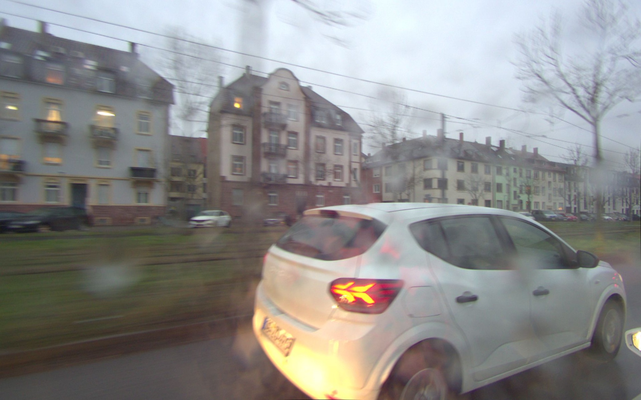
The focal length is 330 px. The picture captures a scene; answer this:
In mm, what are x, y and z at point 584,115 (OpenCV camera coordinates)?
(9746, -3102, 12252)

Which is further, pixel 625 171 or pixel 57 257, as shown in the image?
pixel 625 171

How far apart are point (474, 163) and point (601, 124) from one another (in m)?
50.8

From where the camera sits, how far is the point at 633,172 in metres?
41.2

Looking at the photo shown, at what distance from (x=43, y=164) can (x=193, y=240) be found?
2551 cm

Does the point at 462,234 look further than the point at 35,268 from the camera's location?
No

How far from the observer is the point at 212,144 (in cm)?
4004

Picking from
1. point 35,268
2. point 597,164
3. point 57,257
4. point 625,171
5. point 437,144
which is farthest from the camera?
point 625,171

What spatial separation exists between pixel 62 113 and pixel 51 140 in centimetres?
250

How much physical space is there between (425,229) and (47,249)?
472 inches

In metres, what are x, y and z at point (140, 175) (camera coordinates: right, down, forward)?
(-17.50, -2.44, 31.50)

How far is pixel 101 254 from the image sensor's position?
8941 mm

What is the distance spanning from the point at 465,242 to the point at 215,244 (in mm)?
10463

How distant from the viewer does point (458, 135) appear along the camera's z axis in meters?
63.4

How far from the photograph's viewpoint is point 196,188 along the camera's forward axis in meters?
71.4

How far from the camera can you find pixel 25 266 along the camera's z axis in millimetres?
7316

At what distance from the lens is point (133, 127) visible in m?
32.3

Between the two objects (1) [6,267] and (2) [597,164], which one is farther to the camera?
(2) [597,164]

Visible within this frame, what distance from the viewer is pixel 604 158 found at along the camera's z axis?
39.0 feet

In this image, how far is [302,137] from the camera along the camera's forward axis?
41.3 metres

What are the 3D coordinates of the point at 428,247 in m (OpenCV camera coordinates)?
(0.79, 0.33, 2.45)

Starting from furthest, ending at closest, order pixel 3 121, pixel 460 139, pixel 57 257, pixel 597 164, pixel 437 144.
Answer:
pixel 460 139
pixel 3 121
pixel 437 144
pixel 597 164
pixel 57 257

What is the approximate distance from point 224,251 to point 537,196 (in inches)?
3038
